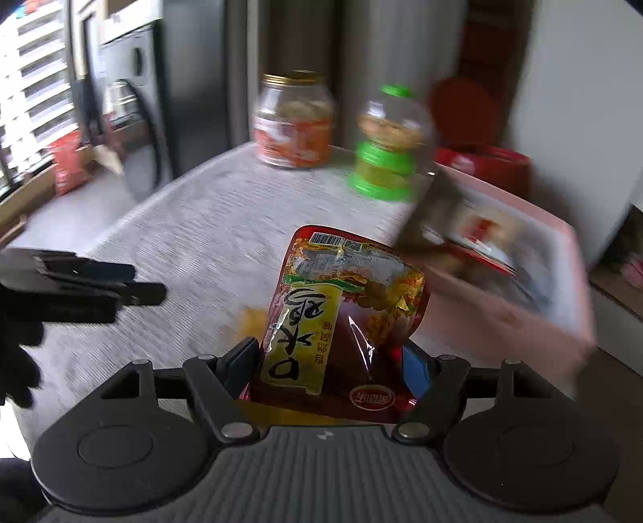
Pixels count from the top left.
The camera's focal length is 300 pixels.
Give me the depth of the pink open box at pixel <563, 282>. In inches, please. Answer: About 10.1 in.
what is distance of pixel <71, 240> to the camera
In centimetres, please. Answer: About 110.9 cm.
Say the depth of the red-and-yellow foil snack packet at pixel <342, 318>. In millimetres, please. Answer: About 123 mm.
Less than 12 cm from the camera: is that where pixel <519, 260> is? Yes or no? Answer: No.
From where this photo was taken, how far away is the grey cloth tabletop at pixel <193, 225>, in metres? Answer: About 0.318 m.
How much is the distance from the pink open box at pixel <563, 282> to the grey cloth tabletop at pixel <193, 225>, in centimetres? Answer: About 42.5 cm.
